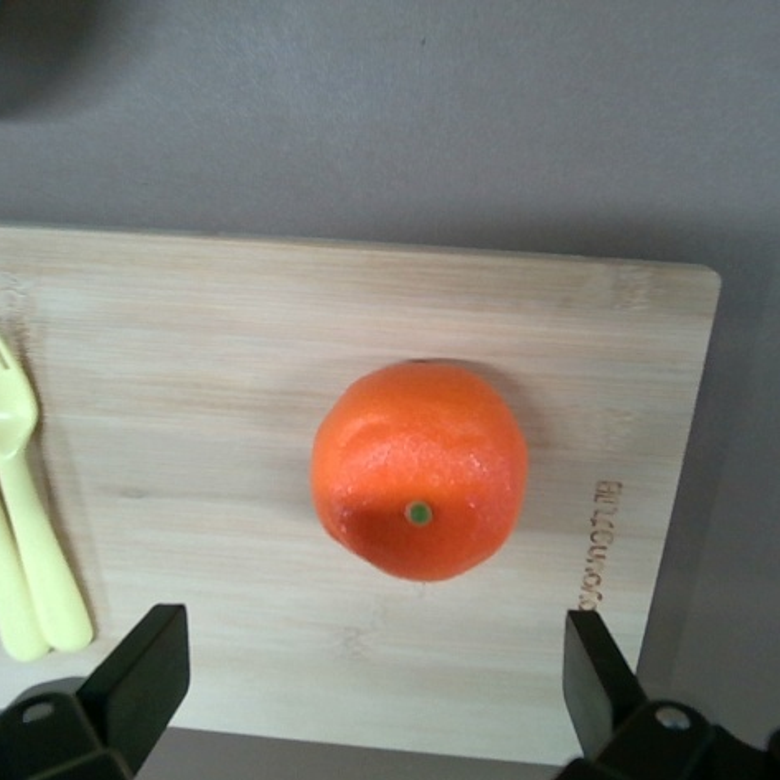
If the camera had to face the wooden cutting board at (190, 358) squarely, which way would it rotate, right or left?
Answer: Left.
Sliding the camera sideways to centre the wooden cutting board at (190, 358), which way should it move, left or right?
Answer: Left.
